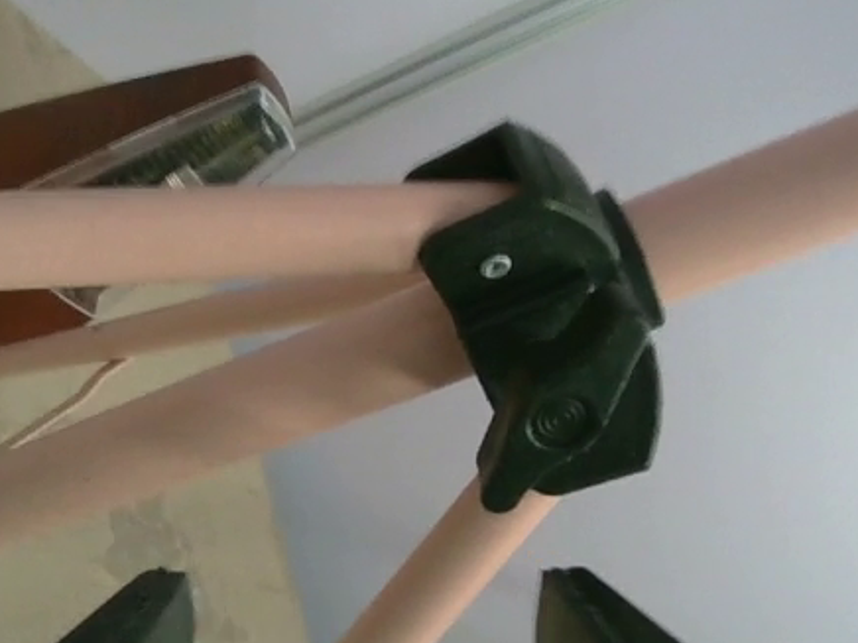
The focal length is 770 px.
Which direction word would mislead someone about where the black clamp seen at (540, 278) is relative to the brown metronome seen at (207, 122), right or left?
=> left
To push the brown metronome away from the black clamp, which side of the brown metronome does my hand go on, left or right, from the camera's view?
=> right
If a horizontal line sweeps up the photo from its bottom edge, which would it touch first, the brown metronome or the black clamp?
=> the black clamp
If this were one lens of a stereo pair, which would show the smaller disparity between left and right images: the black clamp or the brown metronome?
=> the brown metronome
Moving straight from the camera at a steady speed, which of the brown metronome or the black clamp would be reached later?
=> the brown metronome
